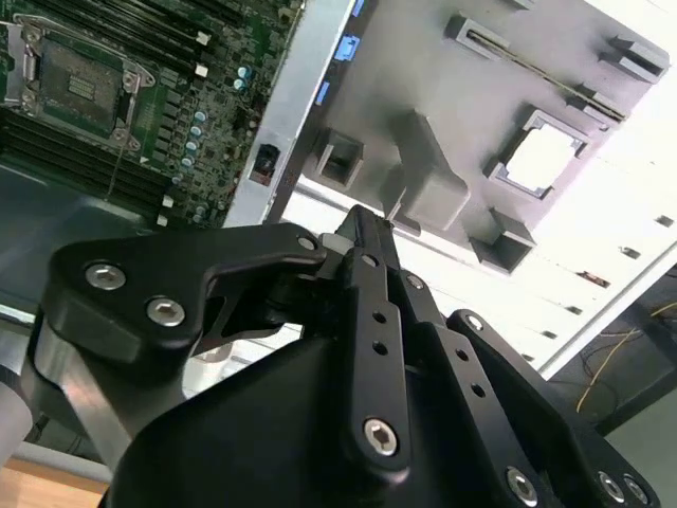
Would you say the surface at (35, 159) is behind the surface at (65, 420), depth-wise, from the camera's view? Yep.
Would you say the surface at (623, 28) is behind the surface at (614, 464), depth-wise, from the camera's view? Yep.
Would you say the surface at (150, 124) is behind the surface at (40, 394), depth-wise, from the camera's view? Yep.
